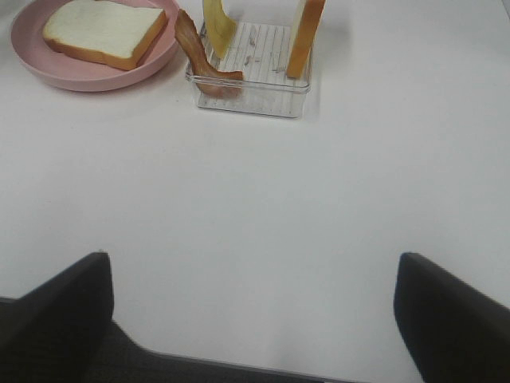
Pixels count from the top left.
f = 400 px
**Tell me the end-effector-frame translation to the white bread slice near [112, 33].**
161 mm left, 61 mm up and 408 mm forward

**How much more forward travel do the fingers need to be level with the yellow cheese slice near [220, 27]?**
427 mm

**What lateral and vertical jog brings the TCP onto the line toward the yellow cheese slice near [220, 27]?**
34 mm left and 69 mm up

